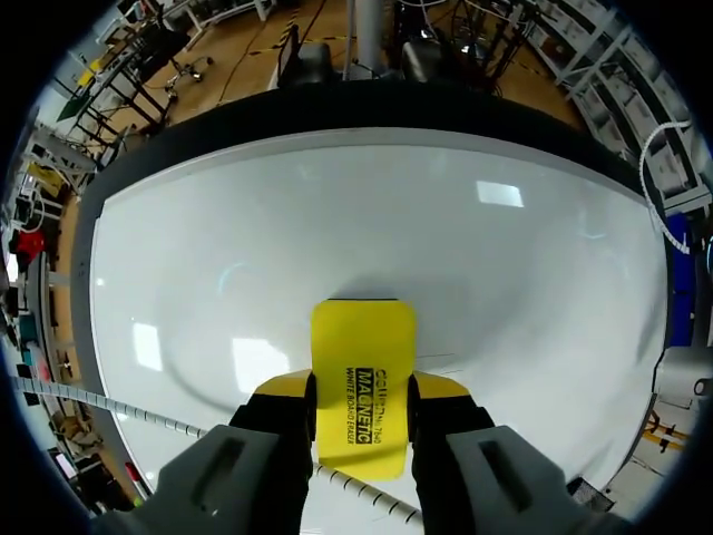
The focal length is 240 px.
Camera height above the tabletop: 135 millimetres
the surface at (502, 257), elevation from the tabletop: 0 millimetres
